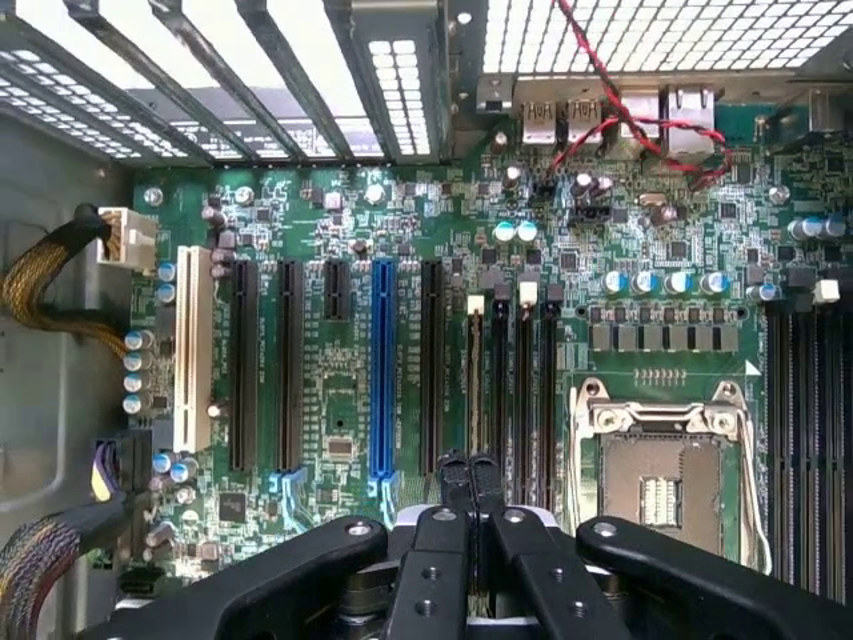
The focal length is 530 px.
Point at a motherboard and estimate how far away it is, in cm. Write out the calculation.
Position in the image: (348, 326)
Edges: (134, 349), (767, 337)
Apparent span = √((767 - 134)² + (349 - 337)²) = 633 px
True span ≈ 26.9 cm
Depth = focal length · true span / apparent span = 530 · 26.9 / 633 = 22.5 cm
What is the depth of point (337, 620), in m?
0.097
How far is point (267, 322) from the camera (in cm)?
22.9
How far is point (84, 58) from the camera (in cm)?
14.4
